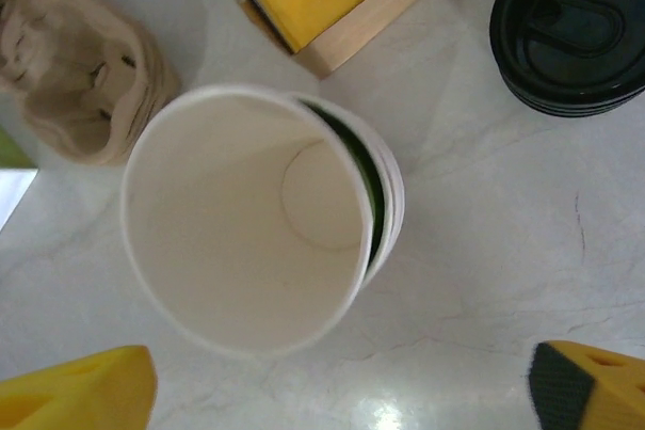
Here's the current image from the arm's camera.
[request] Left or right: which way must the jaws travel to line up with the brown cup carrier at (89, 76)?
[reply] left
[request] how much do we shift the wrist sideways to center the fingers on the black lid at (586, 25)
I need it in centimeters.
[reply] right 12.9 cm
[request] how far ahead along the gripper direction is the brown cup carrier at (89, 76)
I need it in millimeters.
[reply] 263 mm
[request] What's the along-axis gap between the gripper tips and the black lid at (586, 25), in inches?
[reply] 6.7 in
